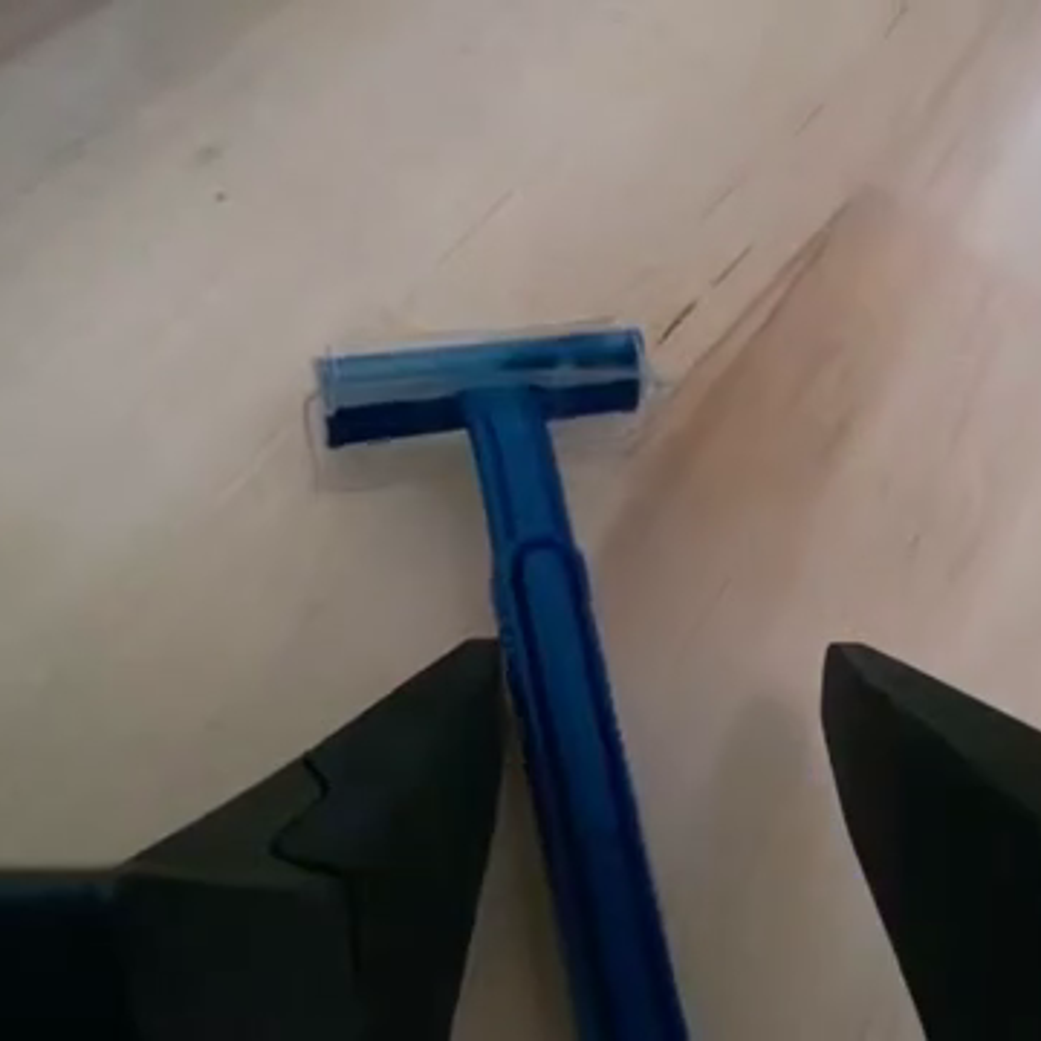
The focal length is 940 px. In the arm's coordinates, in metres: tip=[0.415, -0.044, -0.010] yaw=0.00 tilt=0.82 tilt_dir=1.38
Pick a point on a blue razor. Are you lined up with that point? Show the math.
Blue razor: at (530, 553)
Spot straight below the gripper: (669, 692)
Offset right in the picture ≈ -0.018 m
Offset up in the picture ≈ 0.010 m
Picture right, in the arm's axes = (cos(yaw), sin(yaw)) = (cos(0.00), sin(0.00)) = (1.000, 0.000)
Picture up, in the arm's axes = (-sin(yaw), cos(yaw)) = (0.000, 1.000)
Move = offset right × picture right + offset up × picture up = -0.018 × (1.000, 0.000) + 0.010 × (0.000, 1.000) = (-0.018, 0.010) m
New position = tip + move = (0.415, -0.044) + (-0.018, 0.010) = (0.397, -0.034) m
Length of the move = √((-0.018)² + 0.010²) = 0.021 m
Lined up (within 0.02 m)? 0.021 ≥ 0.02, so no
